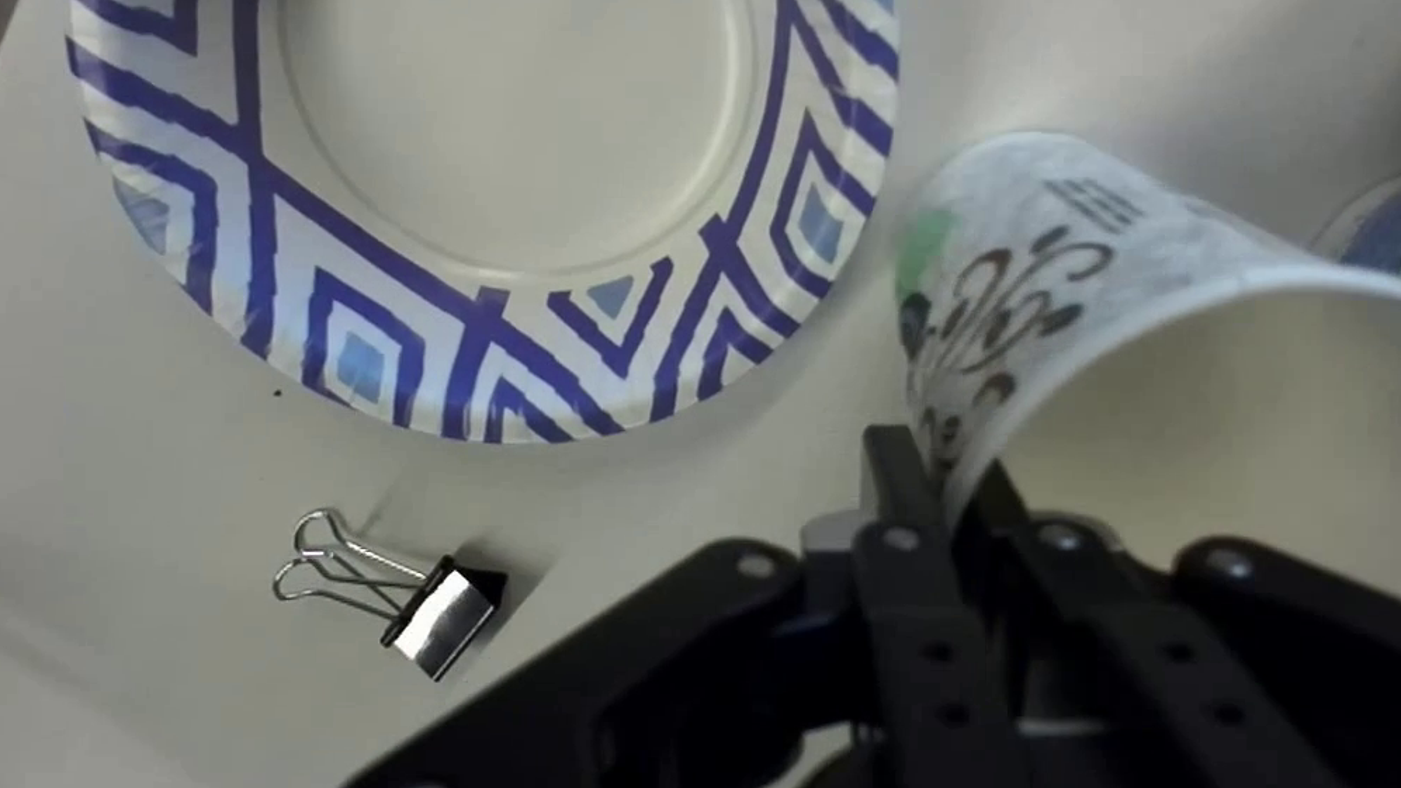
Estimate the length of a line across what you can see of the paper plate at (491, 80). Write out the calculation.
Physical size ≈ 14.6 cm
Opposite edges: (94, 146), (888, 146)
Apparent size = 888 - 94 = 794 px
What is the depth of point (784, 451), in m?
0.27
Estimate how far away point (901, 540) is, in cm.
12.6
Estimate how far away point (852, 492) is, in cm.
27.8
